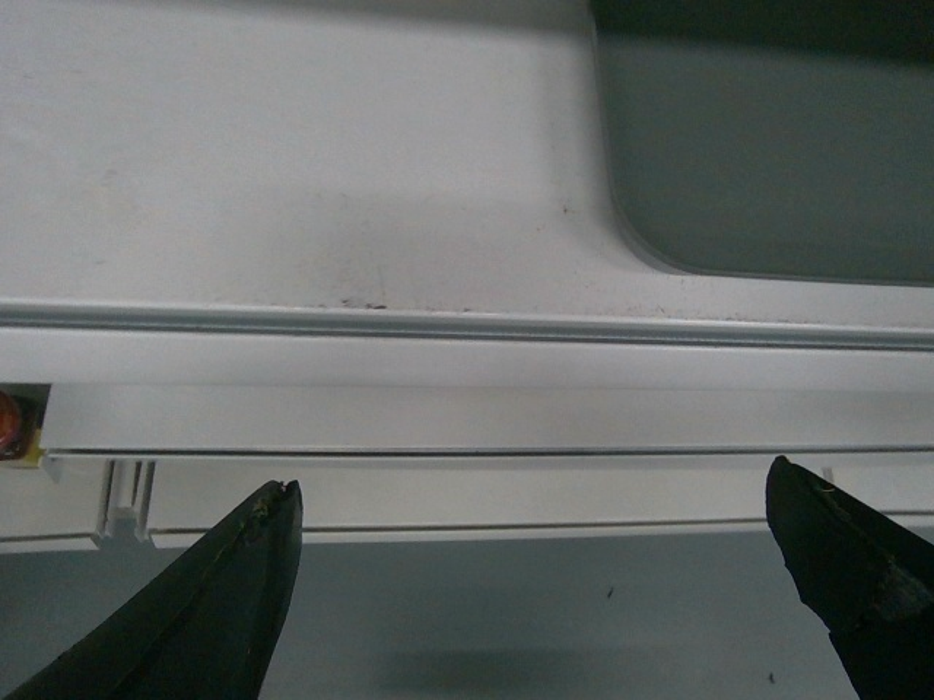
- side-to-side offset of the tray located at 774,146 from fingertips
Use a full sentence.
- Taken left-right from the claw, the tray located at 774,146 is located 12 cm right.
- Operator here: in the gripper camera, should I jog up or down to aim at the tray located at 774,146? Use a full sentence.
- Per the wrist feed, pointing the jaws at the tray located at 774,146 needs a move up.
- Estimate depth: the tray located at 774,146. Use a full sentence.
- From where the picture was taken, the tray located at 774,146 is about 25 cm away.
